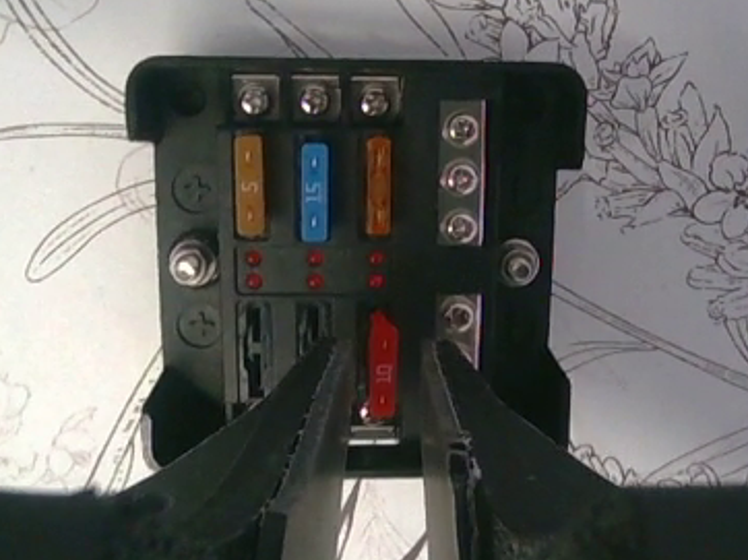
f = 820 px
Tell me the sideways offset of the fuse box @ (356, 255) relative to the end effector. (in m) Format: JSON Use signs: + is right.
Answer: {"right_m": -0.003}
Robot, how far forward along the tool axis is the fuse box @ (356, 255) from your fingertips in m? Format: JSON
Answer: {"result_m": 0.026}
